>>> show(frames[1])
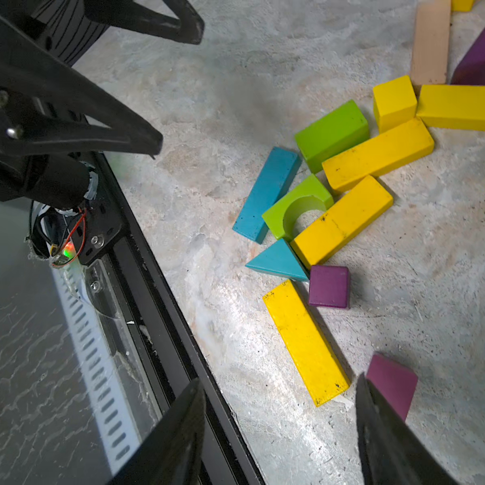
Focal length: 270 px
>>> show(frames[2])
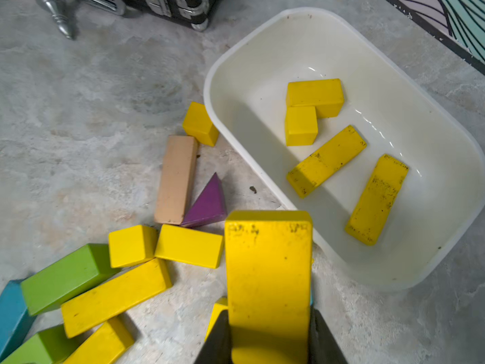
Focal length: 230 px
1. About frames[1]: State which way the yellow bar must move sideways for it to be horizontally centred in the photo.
Left.
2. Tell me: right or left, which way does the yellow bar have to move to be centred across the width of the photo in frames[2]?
Left.
